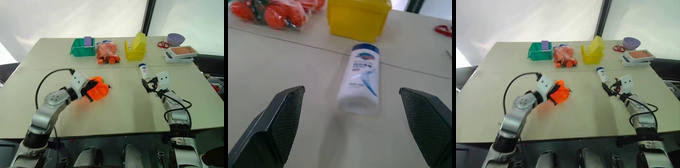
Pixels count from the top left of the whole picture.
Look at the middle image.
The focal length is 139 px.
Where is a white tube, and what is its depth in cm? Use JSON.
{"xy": [360, 82], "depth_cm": 15.8}
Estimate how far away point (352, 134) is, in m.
0.141
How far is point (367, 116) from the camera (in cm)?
16.0
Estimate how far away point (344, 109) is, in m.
0.162
